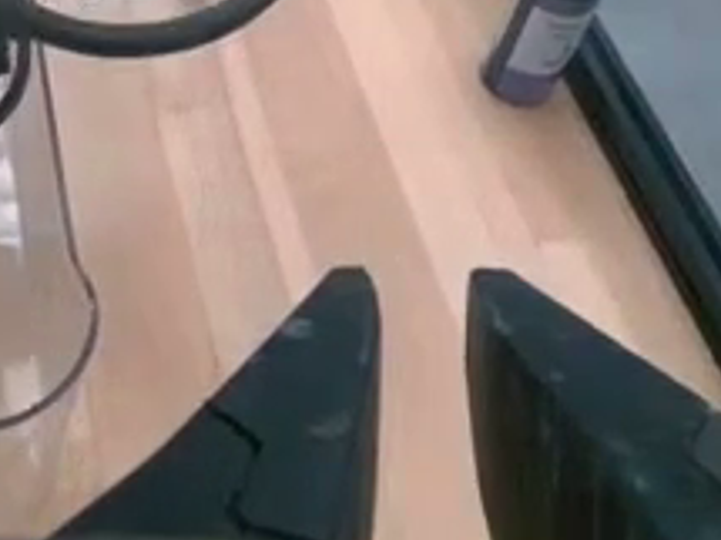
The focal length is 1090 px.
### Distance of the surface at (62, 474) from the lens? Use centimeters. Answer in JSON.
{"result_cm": 36.2}

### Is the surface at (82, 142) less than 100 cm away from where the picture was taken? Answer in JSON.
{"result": true}

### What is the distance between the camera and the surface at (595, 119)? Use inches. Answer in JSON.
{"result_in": 19.3}

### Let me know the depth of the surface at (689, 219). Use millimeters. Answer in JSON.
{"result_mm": 454}

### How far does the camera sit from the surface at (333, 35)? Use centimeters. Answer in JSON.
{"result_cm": 49.5}

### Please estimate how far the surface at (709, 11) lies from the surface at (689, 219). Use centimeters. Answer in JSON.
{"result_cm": 157.8}

